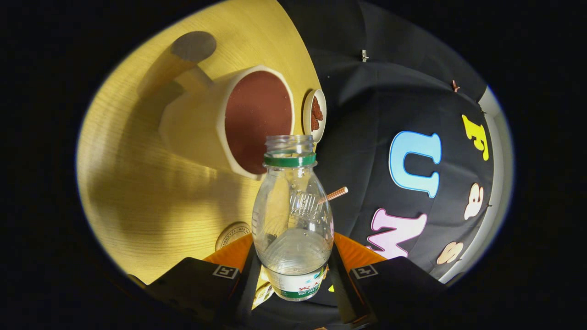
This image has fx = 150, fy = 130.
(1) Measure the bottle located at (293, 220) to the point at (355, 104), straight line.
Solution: Roughly 75.8 centimetres
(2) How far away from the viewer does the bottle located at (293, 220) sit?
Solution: Roughly 8.7 centimetres
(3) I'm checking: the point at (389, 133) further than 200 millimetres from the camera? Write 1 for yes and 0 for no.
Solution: 1
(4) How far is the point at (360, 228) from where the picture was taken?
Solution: Roughly 53.7 centimetres
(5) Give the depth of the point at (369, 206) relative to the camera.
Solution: Roughly 54.3 centimetres
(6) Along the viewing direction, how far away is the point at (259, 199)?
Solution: Roughly 9.3 centimetres
